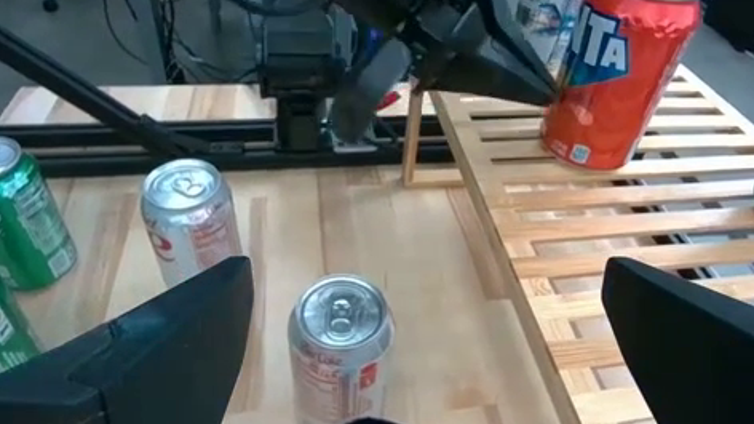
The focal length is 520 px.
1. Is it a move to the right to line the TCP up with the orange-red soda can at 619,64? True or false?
True
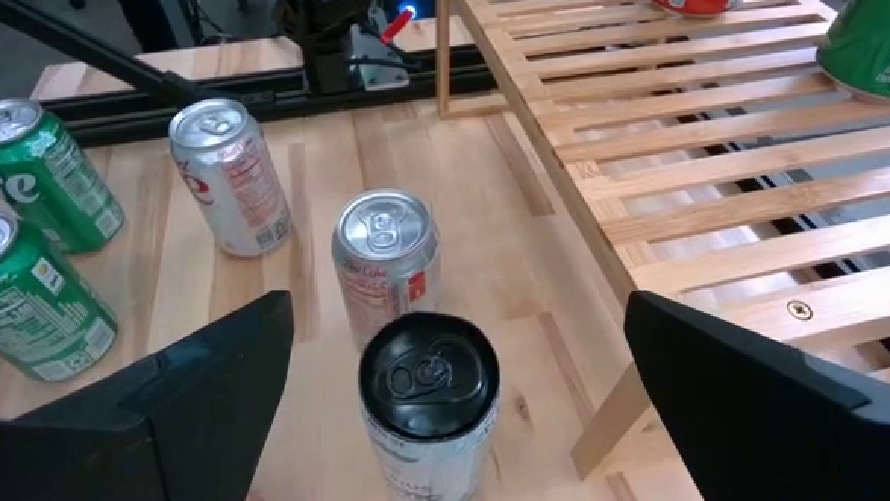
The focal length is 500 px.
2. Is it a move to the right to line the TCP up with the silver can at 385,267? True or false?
False
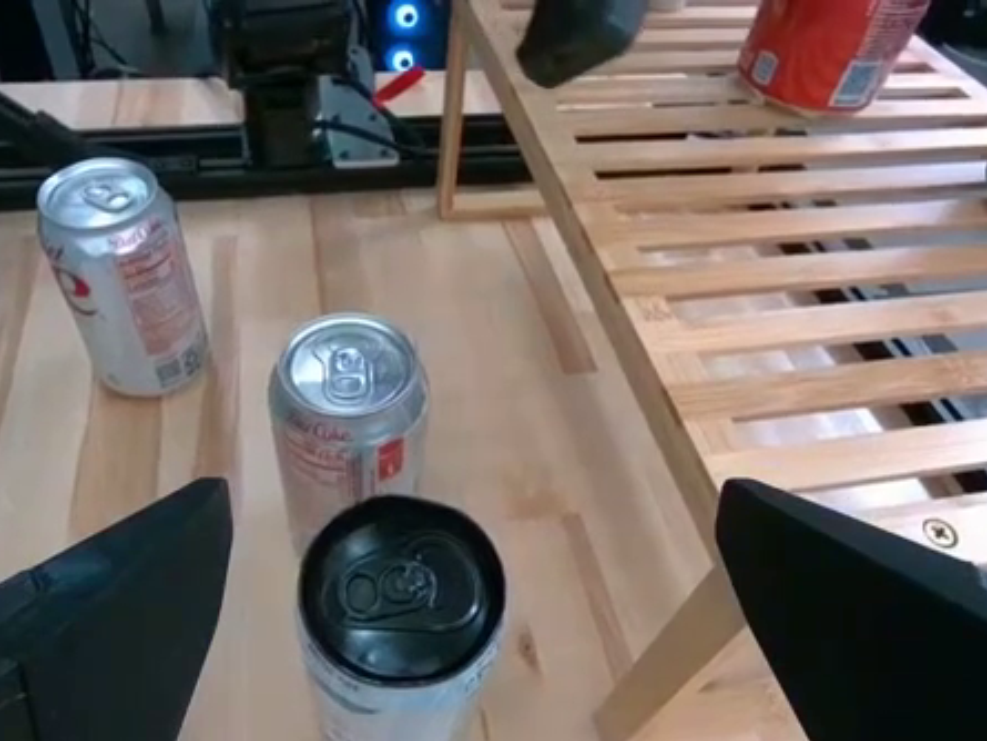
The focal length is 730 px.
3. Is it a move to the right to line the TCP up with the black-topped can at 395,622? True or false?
False
